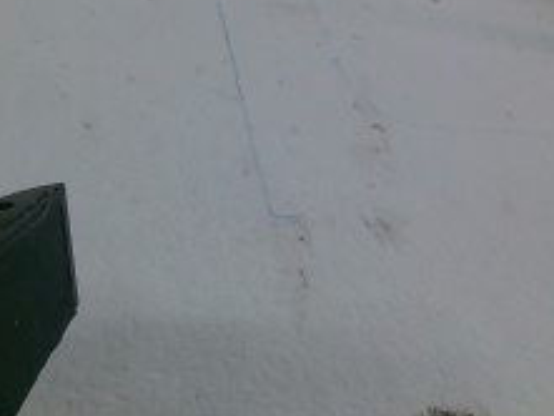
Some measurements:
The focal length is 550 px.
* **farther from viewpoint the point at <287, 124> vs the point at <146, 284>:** The point at <287, 124>
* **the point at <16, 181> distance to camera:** 17.3 centimetres
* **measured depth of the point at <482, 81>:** 29.2 centimetres
